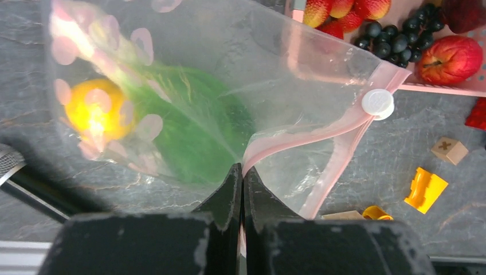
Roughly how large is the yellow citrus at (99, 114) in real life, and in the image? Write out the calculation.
Actual size ≈ 7.4 cm
Edge pixels: (86, 81), (110, 140)
Size in pixels = √((110 - 86)² + (140 - 81)²) = 64 px
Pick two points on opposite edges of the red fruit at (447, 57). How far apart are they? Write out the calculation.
Actual size ≈ 6.0 cm
Edge pixels: (444, 37), (453, 83)
Size in pixels = √((453 - 444)² + (83 - 37)²) = 47 px
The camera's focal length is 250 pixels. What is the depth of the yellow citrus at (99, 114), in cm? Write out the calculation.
Distance from the camera = focal length × actual size / size in pixels = 250 × 7.4 / 64 = 28.9 cm
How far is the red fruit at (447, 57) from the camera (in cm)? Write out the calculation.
Distance from the camera = focal length × actual size / size in pixels = 250 × 6.0 / 47 = 31.9 cm
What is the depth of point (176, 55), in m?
0.301
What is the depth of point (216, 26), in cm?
30.0
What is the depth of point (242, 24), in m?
0.302
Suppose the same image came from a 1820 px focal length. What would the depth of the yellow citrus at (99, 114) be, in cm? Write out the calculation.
Distance from the camera = focal length × actual size / size in pixels = 1820 × 7.4 / 64 = 210.4 cm
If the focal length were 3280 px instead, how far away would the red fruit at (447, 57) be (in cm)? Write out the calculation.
Distance from the camera = focal length × actual size / size in pixels = 3280 × 6.0 / 47 = 418.7 cm
